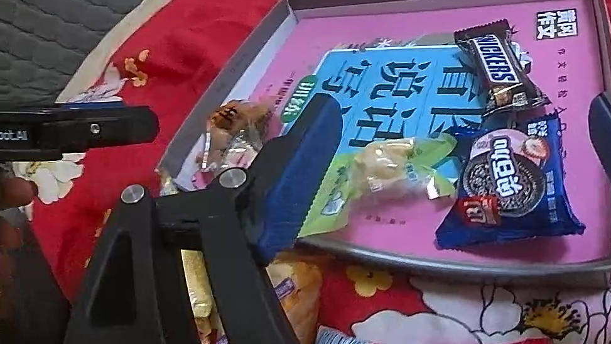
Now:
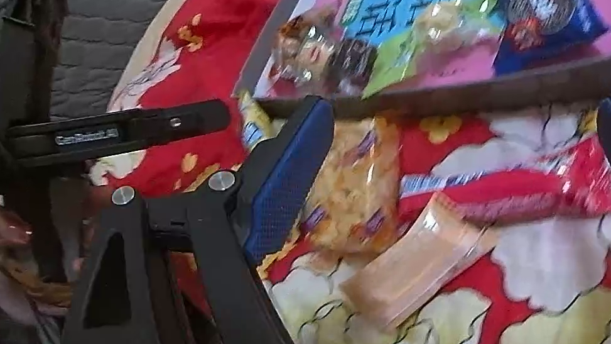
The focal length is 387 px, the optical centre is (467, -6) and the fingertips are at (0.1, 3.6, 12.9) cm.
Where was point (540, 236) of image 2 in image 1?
out of view
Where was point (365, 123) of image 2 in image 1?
[282, 267]
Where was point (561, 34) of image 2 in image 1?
[522, 221]
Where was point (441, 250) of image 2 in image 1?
out of view
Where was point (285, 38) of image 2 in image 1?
[214, 127]
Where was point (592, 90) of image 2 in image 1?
[545, 283]
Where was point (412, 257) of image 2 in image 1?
out of view
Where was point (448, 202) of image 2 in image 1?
out of view
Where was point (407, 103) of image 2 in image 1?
[332, 253]
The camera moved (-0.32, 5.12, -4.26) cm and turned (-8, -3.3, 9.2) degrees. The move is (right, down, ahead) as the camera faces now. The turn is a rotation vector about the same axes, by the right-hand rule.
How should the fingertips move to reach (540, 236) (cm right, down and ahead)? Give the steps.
Match in image 1: out of view, so can't triangulate
Depth ≈ 14.9 cm
Right of the camera ≈ 3.3 cm
Down from the camera ≈ 11.0 cm
From the fingertips = (right, down, depth) - fingertips = (3.3, 11.0, 14.9) - (0.1, 3.6, 12.9) = (3.2, 7.4, 2.0) cm
Would closing now pinch that exact spot? no
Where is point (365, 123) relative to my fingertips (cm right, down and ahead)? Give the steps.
Match in image 1: (282, 267)
Lens distortion: too large to triangulate
Depth ≈ 20.2 cm
Right of the camera ≈ -5.7 cm
Down from the camera ≈ 7.2 cm
From the fingertips = (right, down, depth) - fingertips = (-5.7, 7.2, 20.2) - (0.1, 3.6, 12.9) = (-5.8, 3.6, 7.3) cm
Would closing now pinch that exact spot? no
